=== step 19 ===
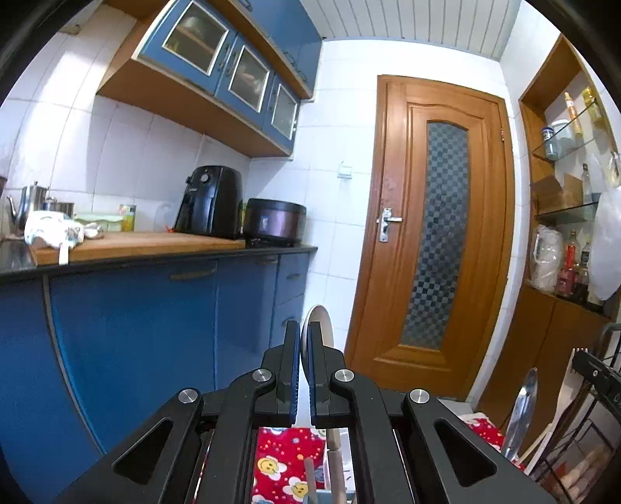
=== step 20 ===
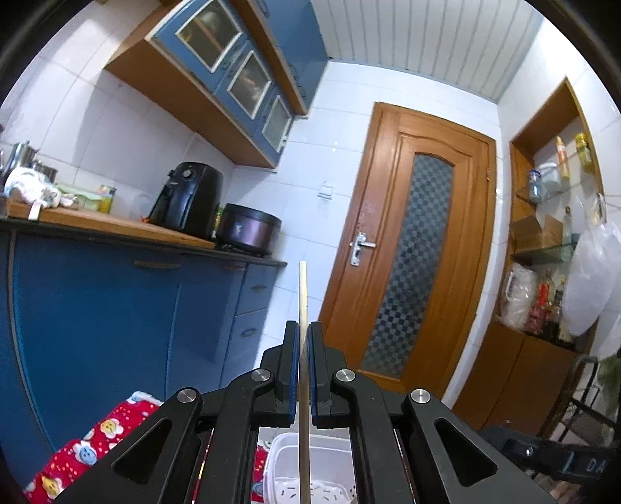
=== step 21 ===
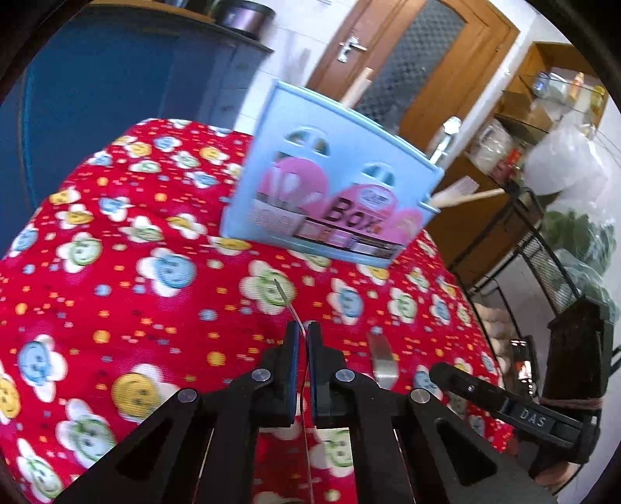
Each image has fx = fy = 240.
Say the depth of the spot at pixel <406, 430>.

6 cm

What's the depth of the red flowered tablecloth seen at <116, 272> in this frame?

12 cm

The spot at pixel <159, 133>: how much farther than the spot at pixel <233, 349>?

13 cm

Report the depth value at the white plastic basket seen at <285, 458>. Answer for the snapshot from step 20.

21 cm

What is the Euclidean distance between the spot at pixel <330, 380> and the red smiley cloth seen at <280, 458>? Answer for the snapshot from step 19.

29 cm

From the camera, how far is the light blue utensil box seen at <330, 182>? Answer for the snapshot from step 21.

17 cm

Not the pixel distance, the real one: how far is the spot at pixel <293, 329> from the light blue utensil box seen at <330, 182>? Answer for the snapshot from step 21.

11 cm

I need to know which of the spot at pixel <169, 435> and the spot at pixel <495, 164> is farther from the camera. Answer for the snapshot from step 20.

the spot at pixel <495, 164>

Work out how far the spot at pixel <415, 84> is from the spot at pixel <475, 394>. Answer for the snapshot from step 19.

195 cm

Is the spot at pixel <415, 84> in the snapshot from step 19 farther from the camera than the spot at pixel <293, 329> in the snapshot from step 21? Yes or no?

yes

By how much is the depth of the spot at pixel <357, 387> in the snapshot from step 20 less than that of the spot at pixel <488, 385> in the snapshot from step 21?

5 cm

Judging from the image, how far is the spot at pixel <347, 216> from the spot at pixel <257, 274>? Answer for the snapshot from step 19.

67 cm

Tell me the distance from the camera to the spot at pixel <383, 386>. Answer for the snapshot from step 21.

17 cm

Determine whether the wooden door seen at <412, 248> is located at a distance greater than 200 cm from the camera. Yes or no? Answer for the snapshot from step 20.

no

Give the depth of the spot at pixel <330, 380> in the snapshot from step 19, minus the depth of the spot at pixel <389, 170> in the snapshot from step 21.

-9 cm

